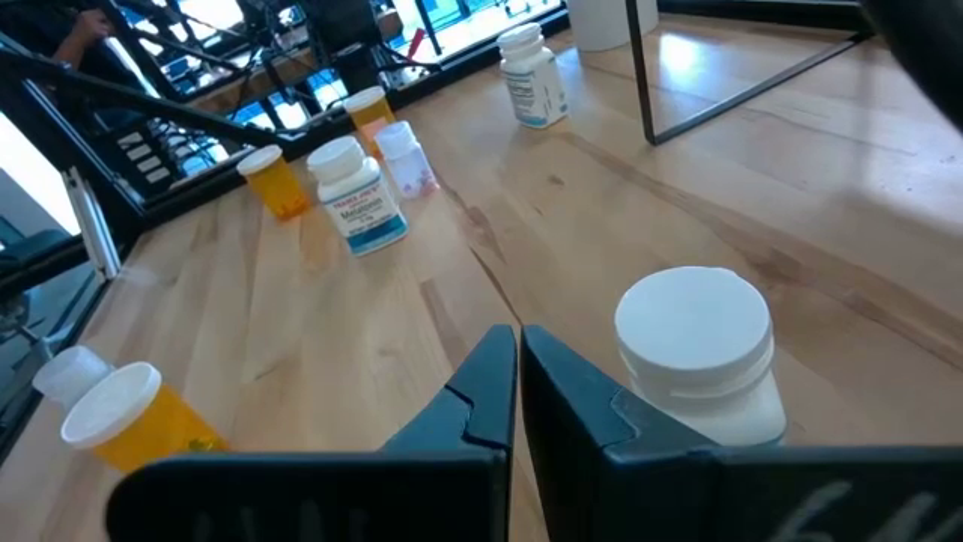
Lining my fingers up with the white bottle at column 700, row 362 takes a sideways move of 4.1 centimeters right.
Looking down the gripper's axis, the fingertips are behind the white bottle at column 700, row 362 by 0.7 centimeters.
